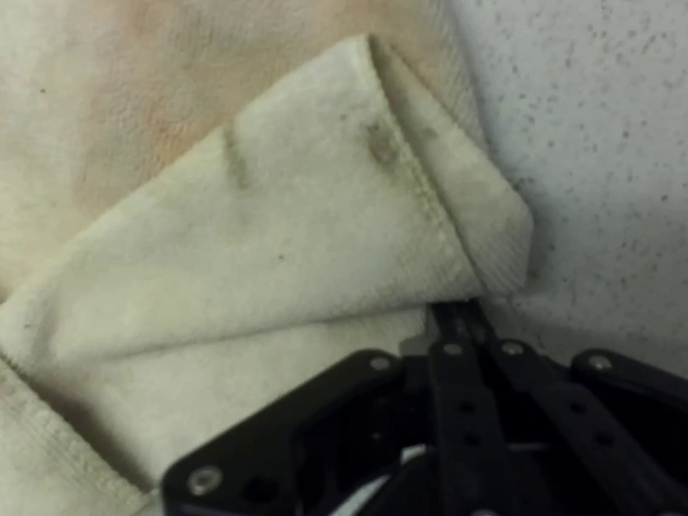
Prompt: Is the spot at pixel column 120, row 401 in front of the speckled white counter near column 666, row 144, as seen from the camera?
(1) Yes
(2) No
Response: 2

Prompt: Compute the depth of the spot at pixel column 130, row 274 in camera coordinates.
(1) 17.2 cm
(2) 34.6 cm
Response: 1

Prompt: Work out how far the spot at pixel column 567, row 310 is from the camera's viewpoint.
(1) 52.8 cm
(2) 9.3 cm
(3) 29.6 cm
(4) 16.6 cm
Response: 4

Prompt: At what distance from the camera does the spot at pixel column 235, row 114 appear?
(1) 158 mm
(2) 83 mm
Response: 1

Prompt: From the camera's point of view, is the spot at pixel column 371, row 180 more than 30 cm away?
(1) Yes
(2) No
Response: 2

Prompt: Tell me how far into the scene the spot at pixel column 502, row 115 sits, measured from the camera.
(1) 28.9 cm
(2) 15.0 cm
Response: 2

